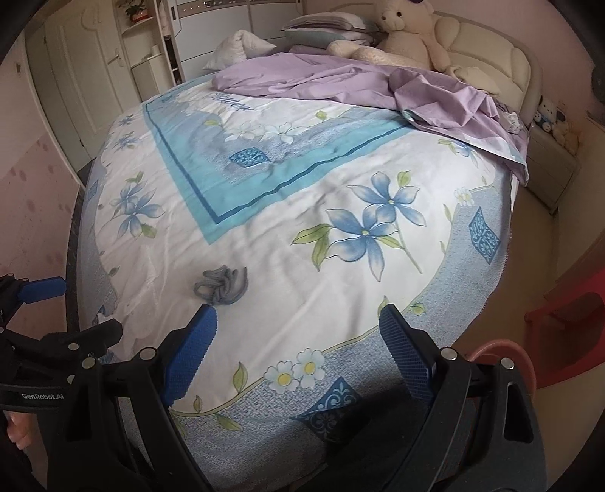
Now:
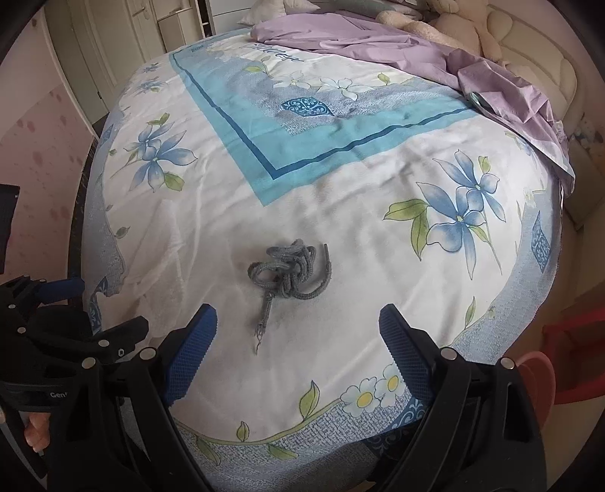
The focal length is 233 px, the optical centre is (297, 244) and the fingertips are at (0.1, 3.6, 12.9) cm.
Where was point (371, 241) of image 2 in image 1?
[279, 261]
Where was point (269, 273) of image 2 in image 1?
[208, 289]
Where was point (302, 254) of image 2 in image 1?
[225, 274]
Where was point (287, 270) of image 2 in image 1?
[218, 286]
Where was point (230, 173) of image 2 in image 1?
[187, 222]
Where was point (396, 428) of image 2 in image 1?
[326, 410]
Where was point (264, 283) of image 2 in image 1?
[204, 296]
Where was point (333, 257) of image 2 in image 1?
[251, 276]
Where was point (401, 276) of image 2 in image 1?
[301, 284]
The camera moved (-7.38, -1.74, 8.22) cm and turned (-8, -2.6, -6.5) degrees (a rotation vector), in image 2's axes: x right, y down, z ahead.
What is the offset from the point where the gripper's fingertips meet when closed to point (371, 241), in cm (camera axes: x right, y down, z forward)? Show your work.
Same point in image 1: (279, 261)
Lens distortion: small
Corrected for the turn = (279, 261) rotated by (8, 2.6, 6.5) degrees = (290, 227)
Parallax in x = 290 - 371 = -81 px
Pixels from centre = 290 - 297 = -7 px
Depth = (focal length * move right - pixels from centre * move ahead) / parallax = (233 * (-7.38) - (-7) * 8.22) / (-81) = (-1719.54 - (-57.54)) / (-81) = -1662 / (-81) = 20.5 cm
Right of the camera ≈ 6.7 cm
Down from the camera ≈ -0.3 cm
From the fingertips = (right, down, depth) - fingertips = (6.7, -0.3, 20.5) - (0.1, 3.6, 12.9) = (6.6, -3.9, 7.6) cm
If I closed now, would that point be between the fingertips? no
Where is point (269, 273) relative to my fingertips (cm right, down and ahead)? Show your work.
Same point in image 1: (208, 289)
Lens distortion: too large to triangulate
Depth ≈ 17.6 cm
Right of the camera = (x - centre x) * depth / focal length = (269 - 297) * 17.6 / 233 = -2.1 cm
Down from the camera = (y - centre y) * depth / focal length = (273 - 244) * 17.6 / 233 = 2.2 cm
From the fingertips = (right, down, depth) - fingertips = (-2.1, 2.2, 17.6) - (0.1, 3.6, 12.9) = (-2.2, -1.4, 4.7) cm
If I closed now, would that point be between the fingertips? no
